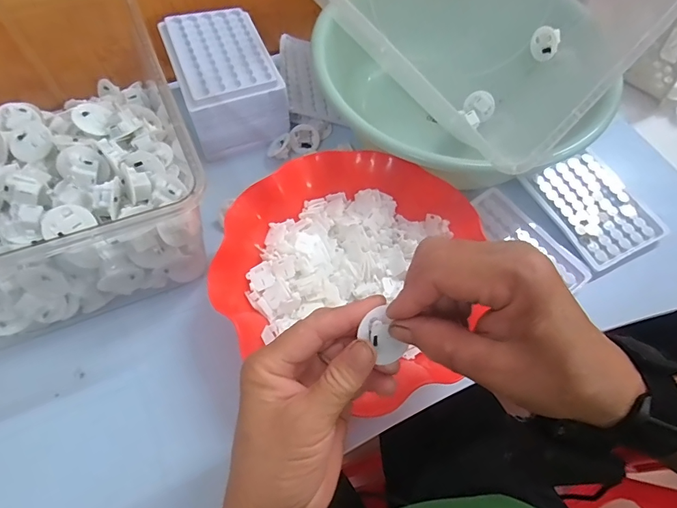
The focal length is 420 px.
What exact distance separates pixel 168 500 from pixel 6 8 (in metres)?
0.46

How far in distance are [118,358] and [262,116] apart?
266 millimetres

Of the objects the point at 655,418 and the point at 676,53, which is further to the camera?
the point at 676,53

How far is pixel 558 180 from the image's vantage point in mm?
438

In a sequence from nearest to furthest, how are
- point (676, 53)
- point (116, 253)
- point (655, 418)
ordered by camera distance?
point (655, 418), point (116, 253), point (676, 53)

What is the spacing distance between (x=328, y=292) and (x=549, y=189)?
26.3cm

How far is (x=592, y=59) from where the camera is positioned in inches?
17.06

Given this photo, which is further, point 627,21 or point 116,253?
point 627,21

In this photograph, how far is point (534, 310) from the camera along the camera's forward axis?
177 mm

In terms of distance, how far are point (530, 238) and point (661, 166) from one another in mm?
195

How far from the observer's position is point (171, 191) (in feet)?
1.09

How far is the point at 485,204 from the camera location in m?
0.43

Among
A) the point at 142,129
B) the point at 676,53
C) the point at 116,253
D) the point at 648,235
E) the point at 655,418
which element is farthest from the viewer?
the point at 676,53

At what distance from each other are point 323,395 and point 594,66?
17.43 inches

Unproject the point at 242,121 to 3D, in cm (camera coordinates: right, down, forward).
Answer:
(-9.8, -13.6, 43.2)

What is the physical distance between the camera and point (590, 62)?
1.421 ft

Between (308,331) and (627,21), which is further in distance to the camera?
(627,21)

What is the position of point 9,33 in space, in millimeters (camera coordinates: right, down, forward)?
(-322, -216, 418)

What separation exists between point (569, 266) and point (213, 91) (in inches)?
15.00

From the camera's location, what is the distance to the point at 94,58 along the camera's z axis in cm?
46.9

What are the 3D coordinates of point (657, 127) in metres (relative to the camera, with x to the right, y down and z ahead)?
(0.440, -0.174, 0.564)

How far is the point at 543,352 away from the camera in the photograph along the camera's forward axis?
0.581 ft

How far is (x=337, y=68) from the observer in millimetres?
469
